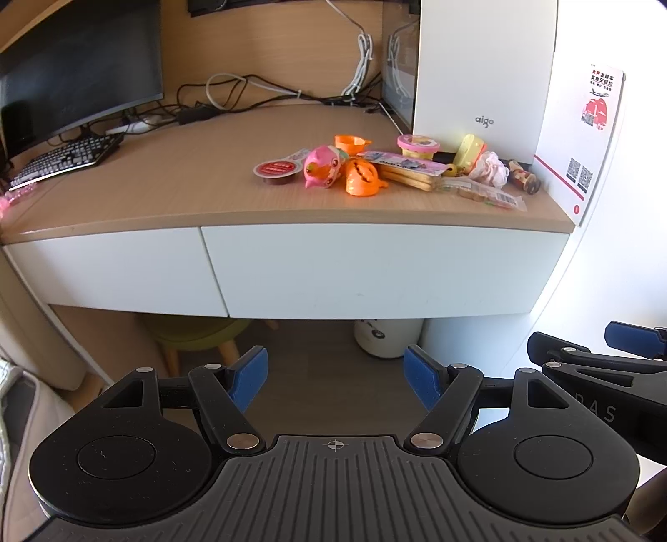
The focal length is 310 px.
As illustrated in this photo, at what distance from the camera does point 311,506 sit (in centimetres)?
4.3

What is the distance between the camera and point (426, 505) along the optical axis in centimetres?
4.2

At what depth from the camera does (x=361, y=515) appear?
41 mm

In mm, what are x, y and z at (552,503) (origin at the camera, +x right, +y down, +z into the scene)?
(41, 42, 35)

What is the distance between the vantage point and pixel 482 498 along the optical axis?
0.04 m

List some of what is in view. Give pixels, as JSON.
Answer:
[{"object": "pink tub", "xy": [418, 146]}, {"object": "monitor", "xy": [79, 63]}, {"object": "green stool", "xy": [196, 334]}, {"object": "red-lidded cup", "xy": [277, 170]}, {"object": "pink toy", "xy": [323, 165]}, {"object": "orange toy", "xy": [360, 177]}]

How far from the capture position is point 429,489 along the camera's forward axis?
0.05 meters

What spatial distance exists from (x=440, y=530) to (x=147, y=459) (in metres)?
0.06

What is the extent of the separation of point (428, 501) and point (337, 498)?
0.64 inches

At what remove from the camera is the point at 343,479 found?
5.0 centimetres

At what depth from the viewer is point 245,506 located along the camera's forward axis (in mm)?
42

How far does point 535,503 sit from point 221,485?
0.06 m

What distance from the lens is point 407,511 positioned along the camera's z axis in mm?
41

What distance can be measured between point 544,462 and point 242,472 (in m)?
0.06

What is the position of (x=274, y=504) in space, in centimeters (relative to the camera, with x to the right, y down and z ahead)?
(-1.0, 3.9, 4.3)
